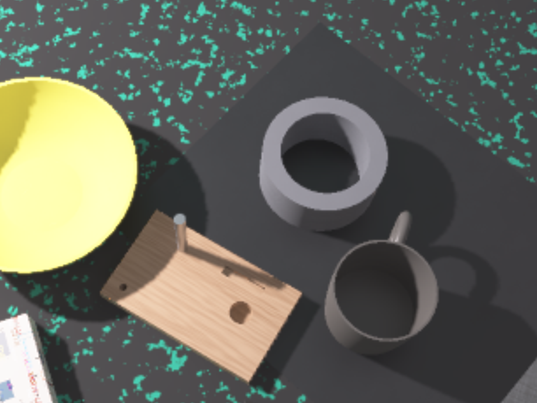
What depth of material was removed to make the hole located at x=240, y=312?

0.011 metres.

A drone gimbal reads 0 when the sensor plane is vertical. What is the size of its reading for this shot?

66 deg.

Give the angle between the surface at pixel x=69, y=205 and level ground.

0 deg.

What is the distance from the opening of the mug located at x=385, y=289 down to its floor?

0.060 metres.

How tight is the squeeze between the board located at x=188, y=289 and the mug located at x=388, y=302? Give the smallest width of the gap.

0.020 metres.

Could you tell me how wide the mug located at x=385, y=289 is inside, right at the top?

0.079 metres.

